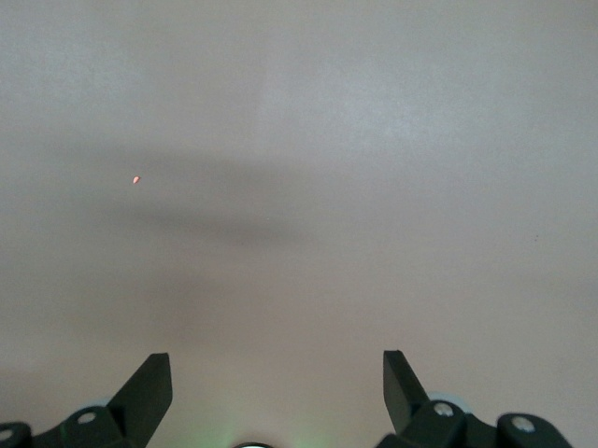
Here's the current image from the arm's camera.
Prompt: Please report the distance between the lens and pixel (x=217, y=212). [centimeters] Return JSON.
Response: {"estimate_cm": 58.6}

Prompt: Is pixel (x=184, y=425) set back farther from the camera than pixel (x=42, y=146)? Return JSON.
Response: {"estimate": true}

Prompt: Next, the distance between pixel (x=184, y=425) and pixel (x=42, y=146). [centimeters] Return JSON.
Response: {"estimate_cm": 55.8}

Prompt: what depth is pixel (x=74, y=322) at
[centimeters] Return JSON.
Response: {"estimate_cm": 64.7}

